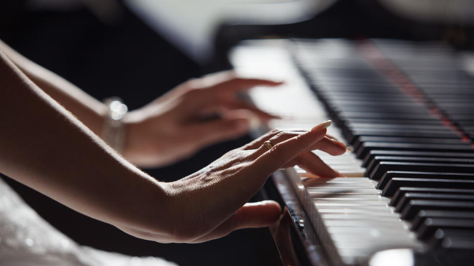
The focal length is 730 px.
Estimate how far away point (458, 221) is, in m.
0.428
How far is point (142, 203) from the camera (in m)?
0.438
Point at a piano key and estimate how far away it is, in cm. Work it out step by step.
Position in the image: (408, 140)
Opposite edges: (354, 140), (470, 142)
Apparent span = √((470 - 354)² + (142 - 140)²) = 116 px
Physical span ≈ 8.7 cm
Distance = focal length · physical span / apparent span = 730 · 8.7 / 116 = 54.7 cm
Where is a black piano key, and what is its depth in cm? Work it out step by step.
Position in the image: (412, 148)
Opposite edges: (359, 148), (472, 148)
Apparent span = 472 - 359 = 113 px
Physical span ≈ 8.3 cm
Distance = focal length · physical span / apparent span = 730 · 8.3 / 113 = 53.6 cm
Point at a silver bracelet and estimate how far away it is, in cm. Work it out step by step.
Position in the image: (114, 123)
Opposite edges: (114, 97), (115, 149)
Apparent span = √((115 - 114)² + (149 - 97)²) = 52 px
Physical span ≈ 5.3 cm
Distance = focal length · physical span / apparent span = 730 · 5.3 / 52 = 74.4 cm
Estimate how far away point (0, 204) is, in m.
0.597
